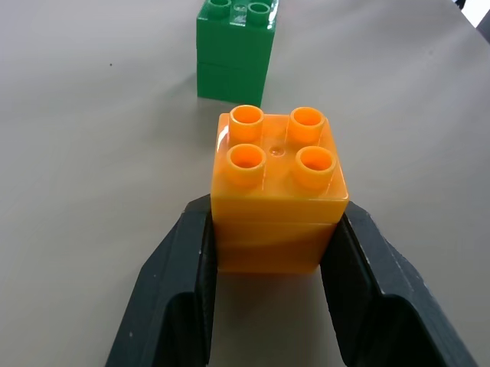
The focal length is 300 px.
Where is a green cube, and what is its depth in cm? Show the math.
Pixel: (233, 54)
Edge pixels: (196, 44), (270, 53)
Span in pixels = √((270 − 196)² + (53 − 44)²) = 75 px
Actual span ≈ 3.2 cm
Distance = focal length × actual span / span in pixels = 300 × 3.2 / 75 = 12.8 cm
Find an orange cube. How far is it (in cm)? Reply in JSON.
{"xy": [274, 190], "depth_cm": 7.1}
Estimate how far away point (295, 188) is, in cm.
7.2
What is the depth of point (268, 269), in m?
0.081
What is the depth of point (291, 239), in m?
0.080
